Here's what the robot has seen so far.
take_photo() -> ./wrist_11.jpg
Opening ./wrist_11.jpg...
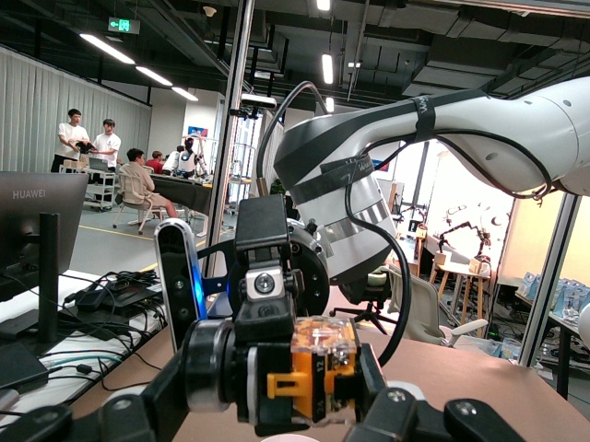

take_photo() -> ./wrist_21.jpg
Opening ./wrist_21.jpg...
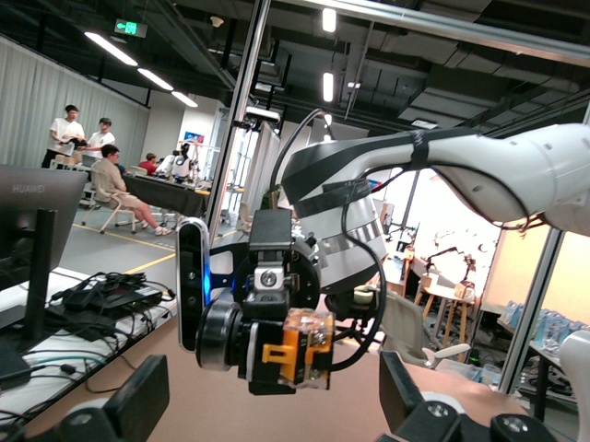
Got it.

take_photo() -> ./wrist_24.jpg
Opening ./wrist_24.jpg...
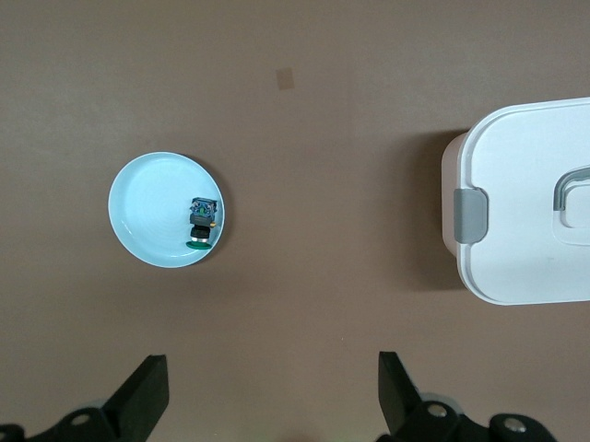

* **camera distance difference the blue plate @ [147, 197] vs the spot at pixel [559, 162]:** 17.6 cm
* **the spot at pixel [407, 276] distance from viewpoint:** 58.8 cm
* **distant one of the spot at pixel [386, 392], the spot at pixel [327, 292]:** the spot at pixel [327, 292]
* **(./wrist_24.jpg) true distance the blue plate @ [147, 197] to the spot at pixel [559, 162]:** 56.2 cm
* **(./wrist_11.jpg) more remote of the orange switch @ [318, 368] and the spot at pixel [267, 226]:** the spot at pixel [267, 226]
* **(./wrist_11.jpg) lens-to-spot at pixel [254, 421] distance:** 12.0 cm
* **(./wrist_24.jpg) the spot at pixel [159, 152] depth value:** 56.1 cm
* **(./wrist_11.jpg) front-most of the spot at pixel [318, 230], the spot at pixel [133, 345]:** the spot at pixel [318, 230]
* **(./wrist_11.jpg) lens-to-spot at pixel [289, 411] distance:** 12.0 cm
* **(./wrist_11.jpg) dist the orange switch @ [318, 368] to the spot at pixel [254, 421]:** 2.8 cm
